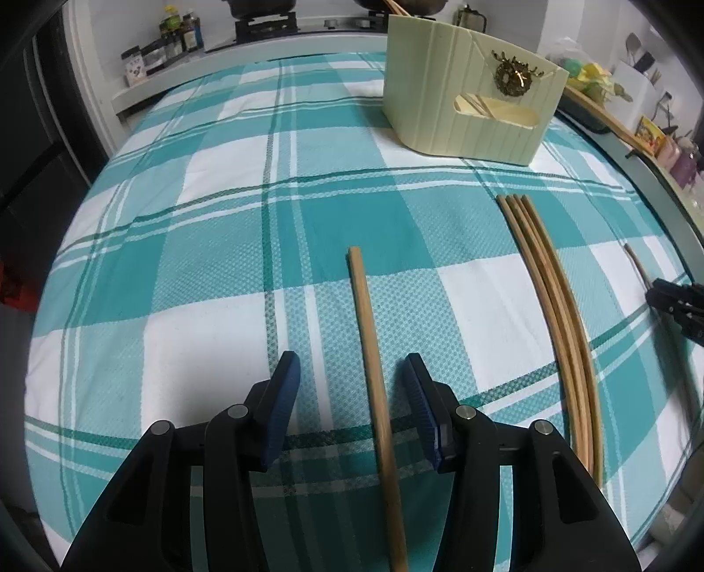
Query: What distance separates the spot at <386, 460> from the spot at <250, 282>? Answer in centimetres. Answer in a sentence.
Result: Going straight from the spot at <386, 460> to the spot at <250, 282> covers 11.3cm.
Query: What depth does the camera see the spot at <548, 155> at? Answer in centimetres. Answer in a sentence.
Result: The depth of the spot at <548, 155> is 24.6cm.
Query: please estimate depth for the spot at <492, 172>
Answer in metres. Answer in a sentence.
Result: From the lens, the spot at <492, 172> is about 0.206m away.
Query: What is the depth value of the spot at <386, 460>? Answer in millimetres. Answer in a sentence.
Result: The spot at <386, 460> sits 99mm from the camera.
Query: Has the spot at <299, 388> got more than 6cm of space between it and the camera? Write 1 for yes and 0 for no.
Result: 1
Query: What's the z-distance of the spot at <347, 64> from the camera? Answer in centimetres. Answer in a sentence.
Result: The spot at <347, 64> is at a depth of 38.2cm.
